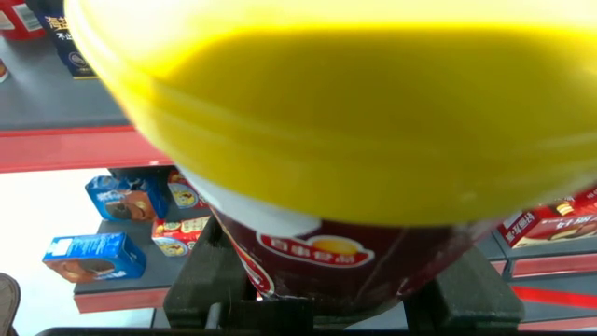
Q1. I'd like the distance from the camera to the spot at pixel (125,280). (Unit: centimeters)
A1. Estimated at 57.4 centimeters.

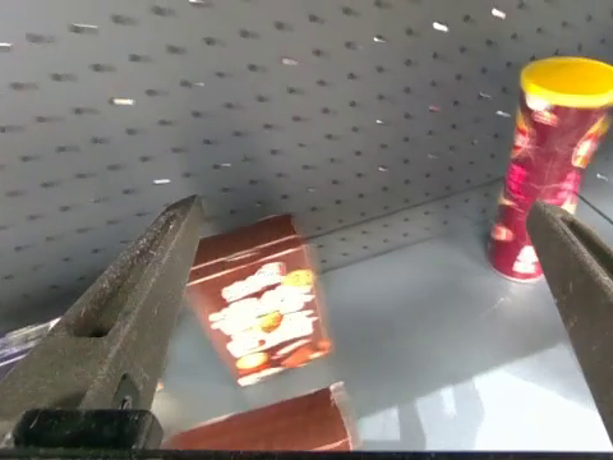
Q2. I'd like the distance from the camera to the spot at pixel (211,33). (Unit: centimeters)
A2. Estimated at 29.1 centimeters.

